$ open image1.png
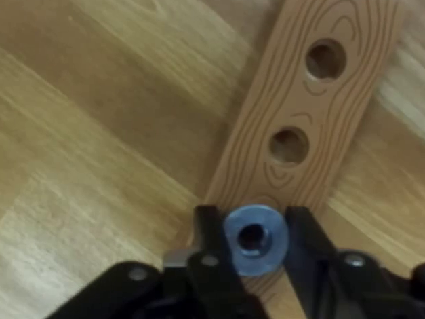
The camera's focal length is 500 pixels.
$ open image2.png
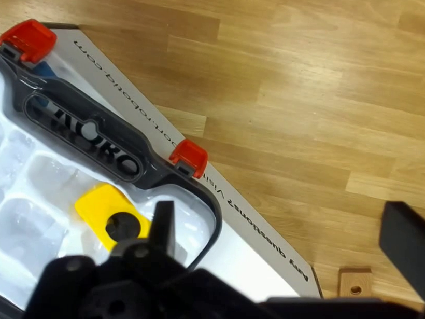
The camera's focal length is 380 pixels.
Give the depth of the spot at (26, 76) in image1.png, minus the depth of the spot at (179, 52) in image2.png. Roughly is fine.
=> -27 centimeters.
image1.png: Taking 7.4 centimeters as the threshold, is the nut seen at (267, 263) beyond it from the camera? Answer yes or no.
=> Yes.
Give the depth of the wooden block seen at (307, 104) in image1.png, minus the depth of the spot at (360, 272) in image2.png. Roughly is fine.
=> -32 centimeters.
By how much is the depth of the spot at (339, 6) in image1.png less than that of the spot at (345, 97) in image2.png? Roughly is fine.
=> 27 centimeters.
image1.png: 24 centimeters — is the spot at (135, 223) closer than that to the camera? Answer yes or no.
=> Yes.
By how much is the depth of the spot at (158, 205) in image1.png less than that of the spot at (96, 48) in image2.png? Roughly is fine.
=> 26 centimeters.
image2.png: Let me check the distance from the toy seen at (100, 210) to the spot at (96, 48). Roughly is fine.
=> Around 21 centimeters.
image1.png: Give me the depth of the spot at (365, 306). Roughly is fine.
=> Around 10 centimeters.
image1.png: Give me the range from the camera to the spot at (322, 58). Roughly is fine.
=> Around 18 centimeters.
